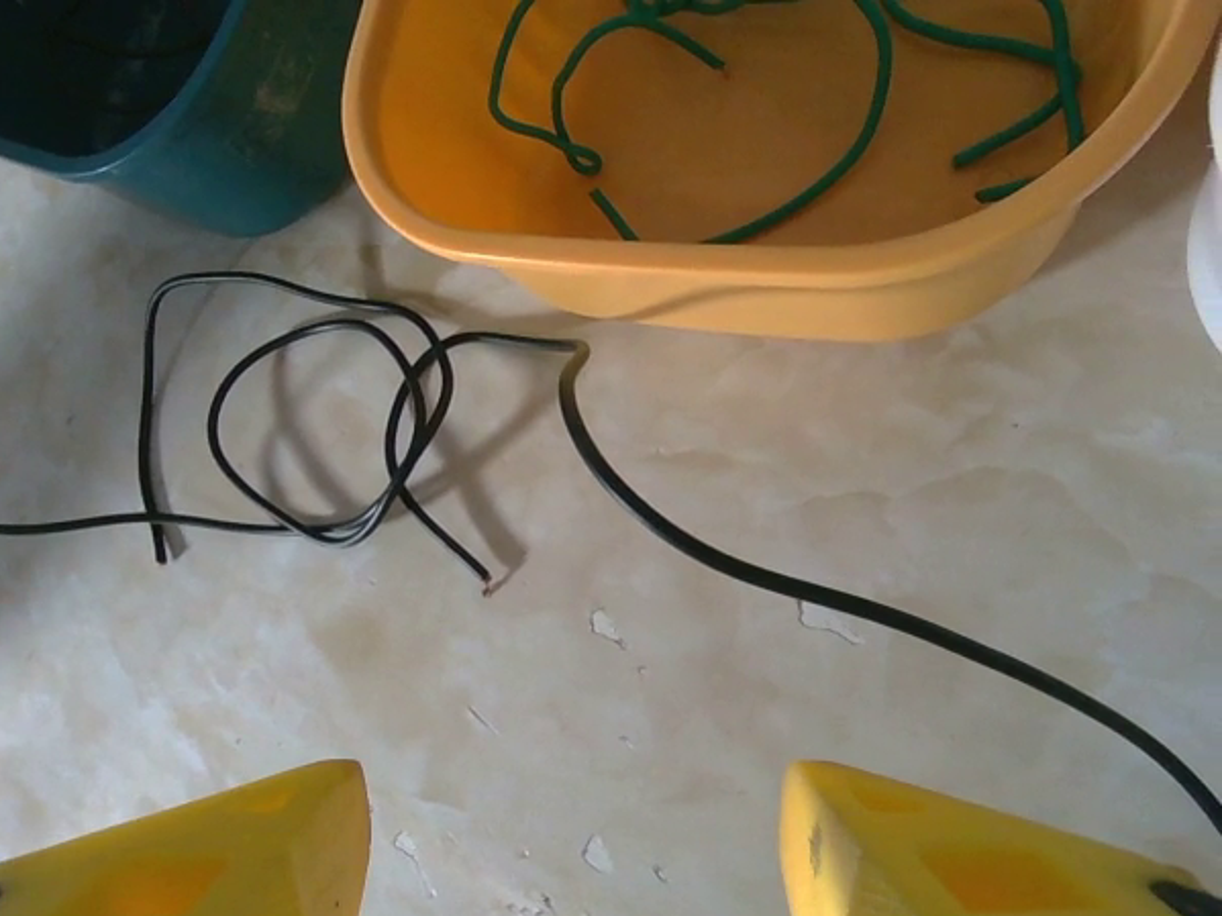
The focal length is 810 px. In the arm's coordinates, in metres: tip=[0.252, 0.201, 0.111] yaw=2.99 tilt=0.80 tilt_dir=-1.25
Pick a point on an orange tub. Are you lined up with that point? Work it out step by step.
Orange tub: pixel (531, 215)
Where the gripper would land if lowered straight down: (757, 748)
Error right in the picture ≈ -0.052 m
Error up in the picture ≈ 0.144 m
Picture right, in the arm's axes = (cos(yaw), sin(yaw)) = (cos(2.99), sin(2.99)) = (-0.989, 0.151)
Picture up, in the arm's axes = (-sin(yaw), cos(yaw)) = (-0.151, -0.989)
Move = error right * picture right + error up * picture up = -0.052 * (-0.989, 0.151) + 0.144 * (-0.151, -0.989) = (0.030, -0.150) m
Goal = tip + move = (0.252, 0.201) + (0.030, -0.150) = (0.282, 0.051) m
Length of the move = sqrt(0.030^2 + (-0.150)^2) = 0.153 m
Lined up (within 0.02 m)? 0.153 >= 0.02, so no
